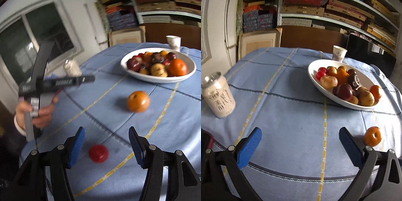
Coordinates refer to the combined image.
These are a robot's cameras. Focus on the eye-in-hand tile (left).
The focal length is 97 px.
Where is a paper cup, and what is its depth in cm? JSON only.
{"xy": [173, 41], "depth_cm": 29.2}
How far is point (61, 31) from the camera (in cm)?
101.2
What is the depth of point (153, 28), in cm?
85.5
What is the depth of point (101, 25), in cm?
123.1
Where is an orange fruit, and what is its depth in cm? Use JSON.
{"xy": [138, 101], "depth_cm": 16.7}
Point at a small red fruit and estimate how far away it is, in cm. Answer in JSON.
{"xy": [98, 153], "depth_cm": 12.9}
